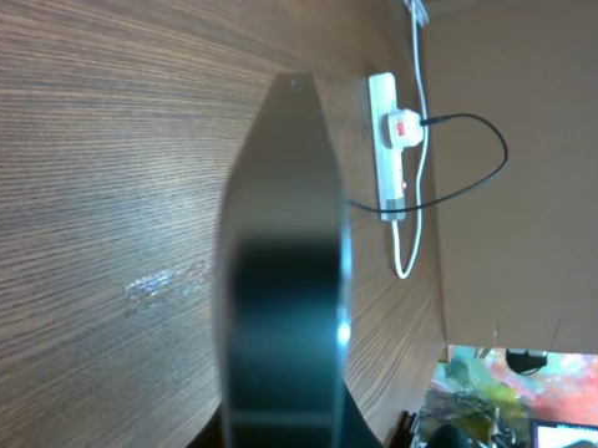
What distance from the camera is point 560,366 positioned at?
88.33 inches

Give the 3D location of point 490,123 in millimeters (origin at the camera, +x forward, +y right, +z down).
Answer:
(850, 400, -210)

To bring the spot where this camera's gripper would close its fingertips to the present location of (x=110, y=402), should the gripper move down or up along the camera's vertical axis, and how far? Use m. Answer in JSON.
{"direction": "down", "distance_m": 0.054}

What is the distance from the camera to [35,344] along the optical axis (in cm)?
16.6

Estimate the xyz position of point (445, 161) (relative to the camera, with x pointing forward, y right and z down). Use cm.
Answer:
(90.4, 32.5, -14.0)

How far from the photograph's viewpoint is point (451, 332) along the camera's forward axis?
0.98 m

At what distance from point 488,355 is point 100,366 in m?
2.62

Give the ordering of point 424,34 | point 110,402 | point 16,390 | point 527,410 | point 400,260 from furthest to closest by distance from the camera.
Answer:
point 527,410, point 424,34, point 400,260, point 110,402, point 16,390

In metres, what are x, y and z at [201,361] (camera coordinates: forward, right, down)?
(0.250, -0.061, 0.086)

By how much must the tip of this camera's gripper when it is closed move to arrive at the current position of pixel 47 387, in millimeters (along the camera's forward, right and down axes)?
(74, -105, 36)

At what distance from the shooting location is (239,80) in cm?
30.0

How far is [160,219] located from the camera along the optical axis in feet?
0.75

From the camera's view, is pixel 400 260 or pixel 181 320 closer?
pixel 181 320

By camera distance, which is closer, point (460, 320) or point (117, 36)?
point (117, 36)

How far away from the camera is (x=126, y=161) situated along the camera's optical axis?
8.25 inches

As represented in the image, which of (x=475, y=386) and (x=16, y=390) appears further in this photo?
(x=475, y=386)

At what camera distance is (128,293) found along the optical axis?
20.7 cm

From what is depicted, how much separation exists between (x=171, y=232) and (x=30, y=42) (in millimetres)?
112

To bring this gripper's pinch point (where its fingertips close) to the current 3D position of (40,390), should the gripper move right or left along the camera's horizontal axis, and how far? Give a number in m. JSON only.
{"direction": "left", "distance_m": 0.106}

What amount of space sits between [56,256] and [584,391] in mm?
2782

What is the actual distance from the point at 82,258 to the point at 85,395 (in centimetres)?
6.3

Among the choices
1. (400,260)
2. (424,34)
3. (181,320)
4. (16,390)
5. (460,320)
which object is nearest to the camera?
(16,390)

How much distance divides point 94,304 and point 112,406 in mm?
52

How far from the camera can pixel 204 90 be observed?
0.27m

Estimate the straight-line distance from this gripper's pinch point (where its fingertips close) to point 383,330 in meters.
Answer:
0.50

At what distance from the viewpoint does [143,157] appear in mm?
220

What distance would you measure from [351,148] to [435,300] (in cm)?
52.3
